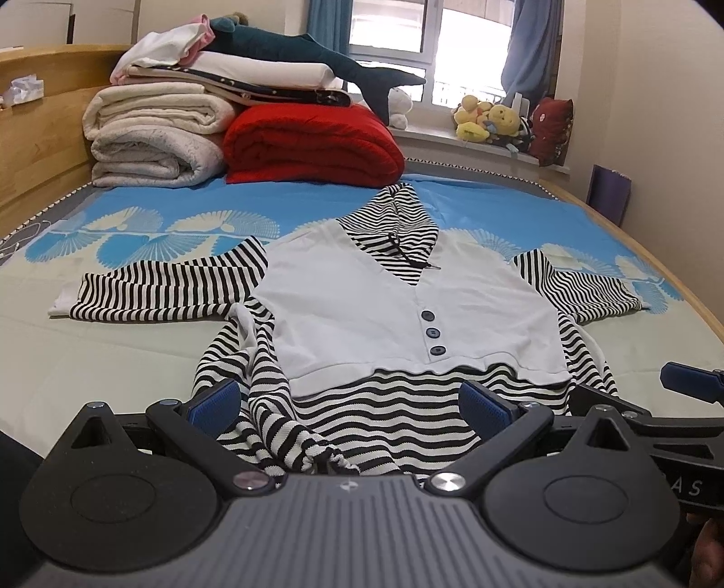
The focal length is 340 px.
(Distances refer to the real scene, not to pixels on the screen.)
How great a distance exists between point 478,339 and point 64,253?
0.880 metres

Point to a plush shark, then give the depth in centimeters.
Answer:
(317,59), 97.2 centimeters

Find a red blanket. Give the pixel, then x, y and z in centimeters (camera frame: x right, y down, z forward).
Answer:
(312, 145), at (-12.1, -47.1, 94.5)

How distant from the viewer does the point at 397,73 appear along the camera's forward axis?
0.969 metres

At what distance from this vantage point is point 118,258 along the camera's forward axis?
1.876 ft

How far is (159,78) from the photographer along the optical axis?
0.843m

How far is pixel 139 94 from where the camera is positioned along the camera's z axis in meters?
0.838

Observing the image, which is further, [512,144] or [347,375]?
[512,144]

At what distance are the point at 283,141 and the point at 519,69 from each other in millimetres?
1730

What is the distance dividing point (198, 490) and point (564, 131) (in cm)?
187.3

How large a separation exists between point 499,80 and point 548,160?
3.210ft

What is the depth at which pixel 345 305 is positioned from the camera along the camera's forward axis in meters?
0.497

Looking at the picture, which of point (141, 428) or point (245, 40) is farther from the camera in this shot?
point (245, 40)

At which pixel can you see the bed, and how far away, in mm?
(113,344), 387 mm

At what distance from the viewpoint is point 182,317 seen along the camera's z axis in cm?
44.2

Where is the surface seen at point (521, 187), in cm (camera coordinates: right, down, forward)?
(76.9, -51.8, 134.0)

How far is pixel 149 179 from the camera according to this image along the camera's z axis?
94.6 centimetres

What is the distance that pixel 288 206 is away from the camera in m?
0.849

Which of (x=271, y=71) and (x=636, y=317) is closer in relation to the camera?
(x=636, y=317)

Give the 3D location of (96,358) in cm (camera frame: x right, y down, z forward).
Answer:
(-35.2, 7.9, 36.0)
